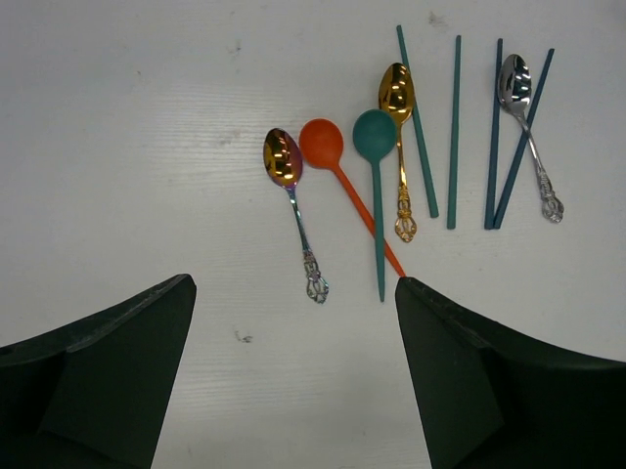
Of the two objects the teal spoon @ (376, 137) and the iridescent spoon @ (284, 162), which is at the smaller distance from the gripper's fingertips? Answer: iridescent spoon
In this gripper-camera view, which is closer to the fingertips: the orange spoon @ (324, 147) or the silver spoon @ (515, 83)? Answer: orange spoon
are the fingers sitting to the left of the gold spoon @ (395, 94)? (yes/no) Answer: yes
